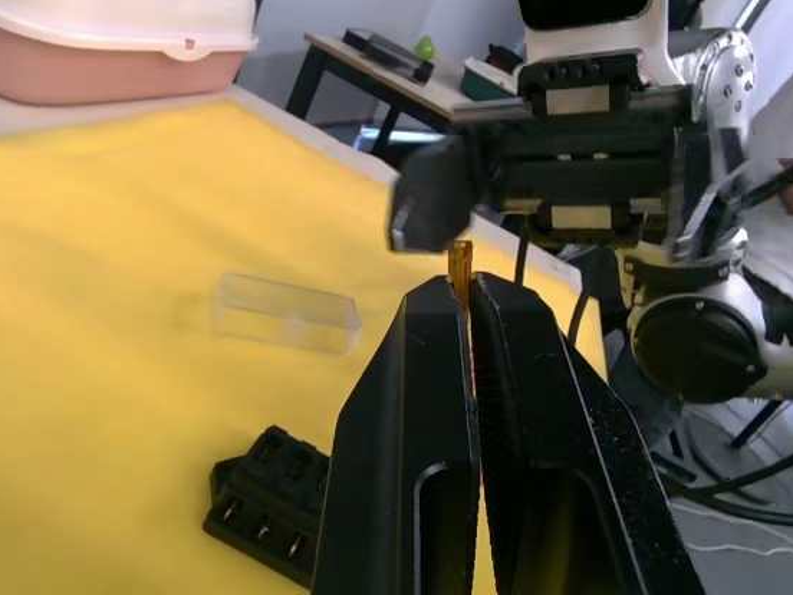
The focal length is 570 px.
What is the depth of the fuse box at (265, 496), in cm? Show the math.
Real span ~ 5.2 cm
Endpoints: (256, 559), (276, 427)
Apparent span = sqrt((276 - 256)**2 + (559 - 427)**2) = 134 px
Depth = focal length * real span / apparent span = 570 * 5.2 / 134 = 22.1 cm
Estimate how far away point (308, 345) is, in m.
0.354
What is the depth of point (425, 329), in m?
0.072
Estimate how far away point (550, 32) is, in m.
0.178
